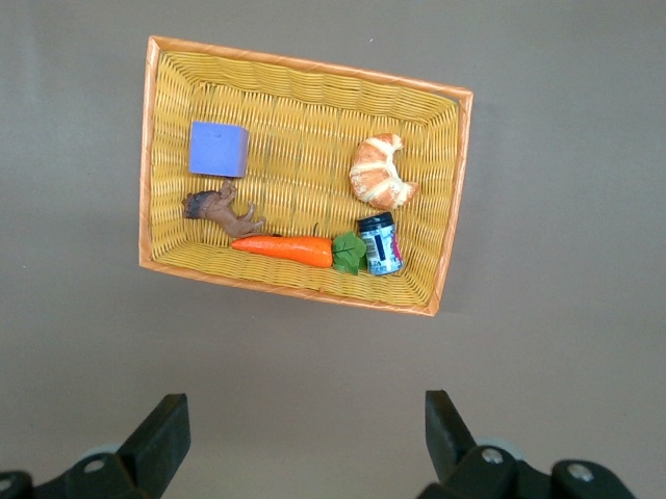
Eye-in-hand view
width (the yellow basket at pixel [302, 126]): 39.9 cm
